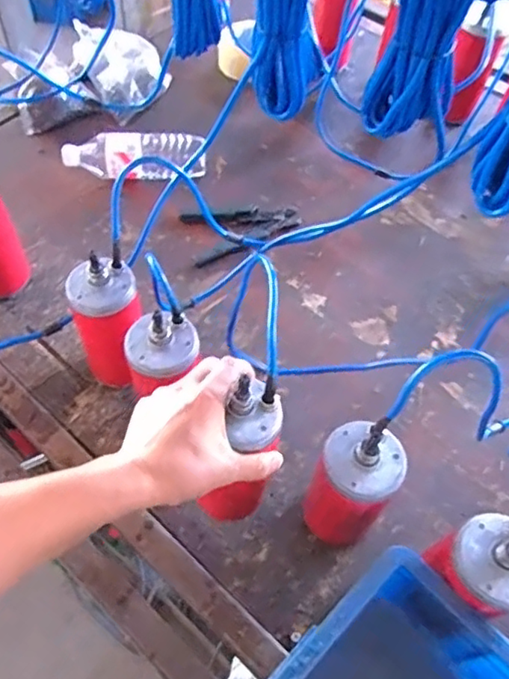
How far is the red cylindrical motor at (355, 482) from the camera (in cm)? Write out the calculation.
Edge pixels: (388, 420), (307, 528)
True span ≈ 13.6 cm
Apparent span = √((388 − 307)² + (528 − 420)²) = 135 px
Focal length ≈ 590 px
Distance = focal length × true span / apparent span = 590 × 13.6 / 135 = 59.4 cm
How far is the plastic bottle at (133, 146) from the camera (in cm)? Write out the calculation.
Edge pixels: (60, 155), (207, 155)
True span ≈ 23.2 cm
Apparent span = 207 − 60 = 147 px
Distance = focal length × true span / apparent span = 590 × 23.2 / 147 = 93.1 cm
